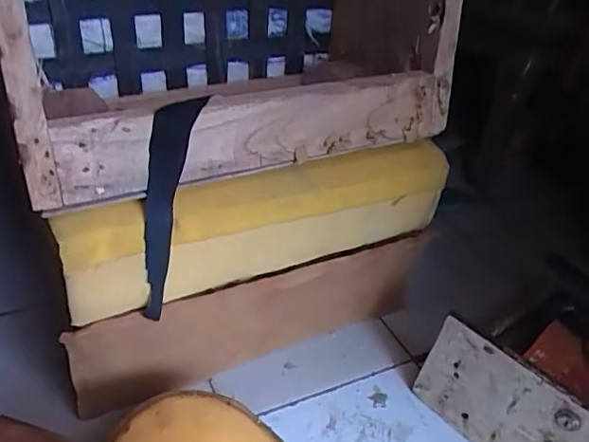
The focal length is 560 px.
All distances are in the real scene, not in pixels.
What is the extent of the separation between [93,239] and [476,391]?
1.656 ft

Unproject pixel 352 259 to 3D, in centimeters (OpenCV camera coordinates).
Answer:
(7.9, 5.2, 75.8)

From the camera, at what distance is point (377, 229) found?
0.759 meters

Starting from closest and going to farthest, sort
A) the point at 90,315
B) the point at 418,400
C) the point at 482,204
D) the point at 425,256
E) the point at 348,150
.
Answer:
the point at 90,315, the point at 348,150, the point at 418,400, the point at 425,256, the point at 482,204

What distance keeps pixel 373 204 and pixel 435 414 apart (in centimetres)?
30.0

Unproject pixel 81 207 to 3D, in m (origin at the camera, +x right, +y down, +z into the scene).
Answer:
(-0.204, -0.013, 0.535)

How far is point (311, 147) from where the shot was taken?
0.627 m

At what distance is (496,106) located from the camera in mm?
1186

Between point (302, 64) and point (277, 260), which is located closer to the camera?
point (277, 260)

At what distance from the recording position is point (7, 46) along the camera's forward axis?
451mm

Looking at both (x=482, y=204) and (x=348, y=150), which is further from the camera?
(x=482, y=204)

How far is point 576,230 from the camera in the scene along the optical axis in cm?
103.7

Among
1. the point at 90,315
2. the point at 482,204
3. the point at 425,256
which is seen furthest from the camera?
the point at 482,204

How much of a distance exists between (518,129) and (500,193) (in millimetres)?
146

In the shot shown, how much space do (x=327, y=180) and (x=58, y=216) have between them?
0.985ft

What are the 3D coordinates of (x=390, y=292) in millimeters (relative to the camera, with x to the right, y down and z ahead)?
(146, 108, 846)

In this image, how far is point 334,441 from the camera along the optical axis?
2.339 feet

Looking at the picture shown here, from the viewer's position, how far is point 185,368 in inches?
26.88

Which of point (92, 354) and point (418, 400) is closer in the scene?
point (92, 354)

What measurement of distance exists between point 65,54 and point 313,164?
13.16 inches

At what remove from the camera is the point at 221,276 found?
65.5 centimetres

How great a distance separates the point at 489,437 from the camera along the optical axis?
71.7cm

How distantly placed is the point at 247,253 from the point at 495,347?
0.324 metres
